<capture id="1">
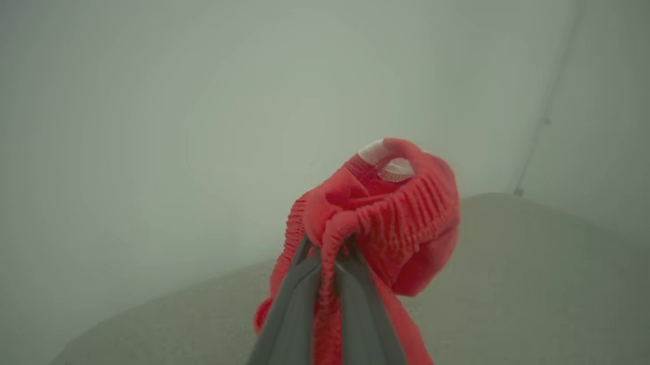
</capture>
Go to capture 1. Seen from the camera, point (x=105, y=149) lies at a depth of 33.5 centimetres.
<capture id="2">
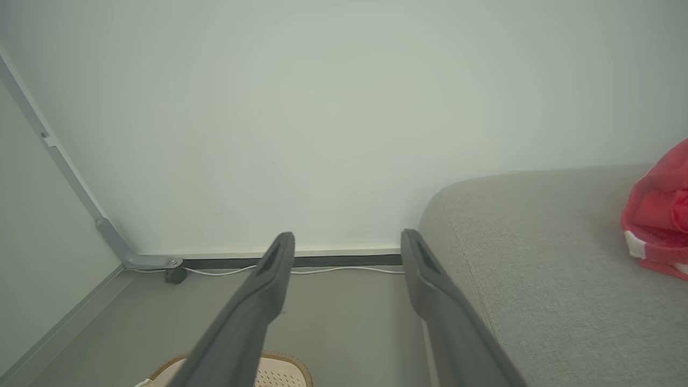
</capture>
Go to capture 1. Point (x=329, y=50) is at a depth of 43.0 centimetres.
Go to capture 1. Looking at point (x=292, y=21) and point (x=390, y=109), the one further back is point (x=390, y=109).
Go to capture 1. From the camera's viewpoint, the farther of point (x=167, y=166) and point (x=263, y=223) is point (x=263, y=223).
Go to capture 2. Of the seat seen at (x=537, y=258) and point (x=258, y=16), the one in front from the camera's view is the seat seen at (x=537, y=258).
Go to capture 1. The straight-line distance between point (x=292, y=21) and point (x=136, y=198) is 36.5 centimetres.
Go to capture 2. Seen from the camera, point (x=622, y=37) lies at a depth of 45.7 centimetres.
